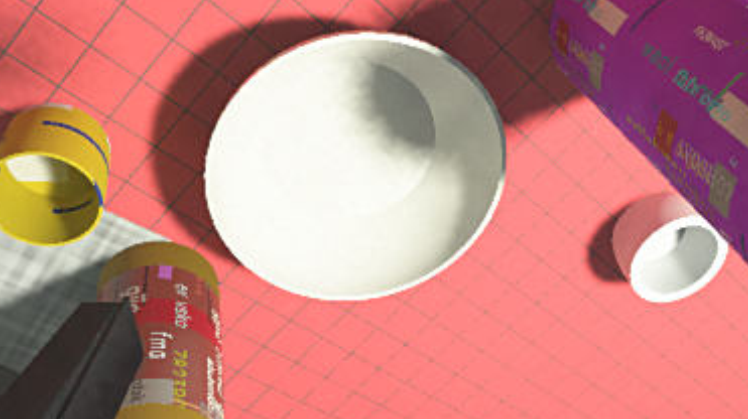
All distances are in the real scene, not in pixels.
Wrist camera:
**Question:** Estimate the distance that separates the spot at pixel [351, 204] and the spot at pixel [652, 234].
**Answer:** 11.8cm

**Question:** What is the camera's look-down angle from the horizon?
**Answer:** 56°

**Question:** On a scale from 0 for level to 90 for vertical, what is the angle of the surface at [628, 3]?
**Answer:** 90°

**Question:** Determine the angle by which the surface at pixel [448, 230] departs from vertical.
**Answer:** 26°

